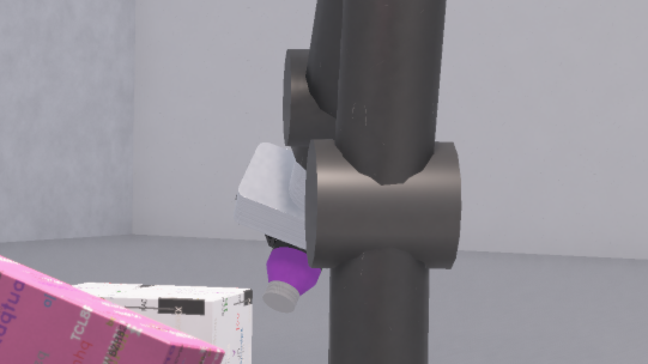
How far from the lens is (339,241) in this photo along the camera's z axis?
966 millimetres

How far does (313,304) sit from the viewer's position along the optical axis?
8.081 ft

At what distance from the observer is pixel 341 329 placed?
0.98 m

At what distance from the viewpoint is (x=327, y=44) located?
118.6 cm

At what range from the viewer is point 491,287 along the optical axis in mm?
2807

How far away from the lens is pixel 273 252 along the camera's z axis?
150.4 cm

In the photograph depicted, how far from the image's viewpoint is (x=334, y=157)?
3.182ft

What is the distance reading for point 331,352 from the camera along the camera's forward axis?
991 mm

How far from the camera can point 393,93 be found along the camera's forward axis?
94.3 cm
